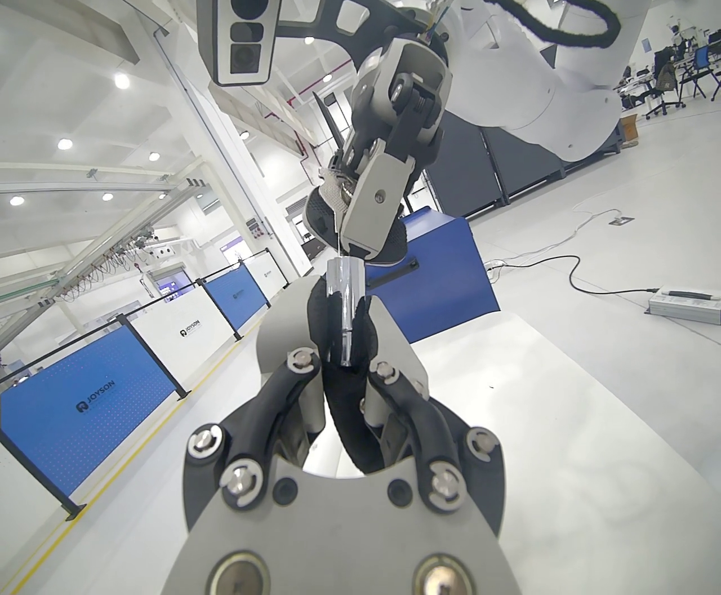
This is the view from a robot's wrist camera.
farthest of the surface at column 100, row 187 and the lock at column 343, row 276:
The surface at column 100, row 187.
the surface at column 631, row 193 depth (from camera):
6.8 ft.
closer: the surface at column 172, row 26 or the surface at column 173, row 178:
The surface at column 172, row 26.
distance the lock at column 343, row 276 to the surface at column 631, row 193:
10.6 ft.
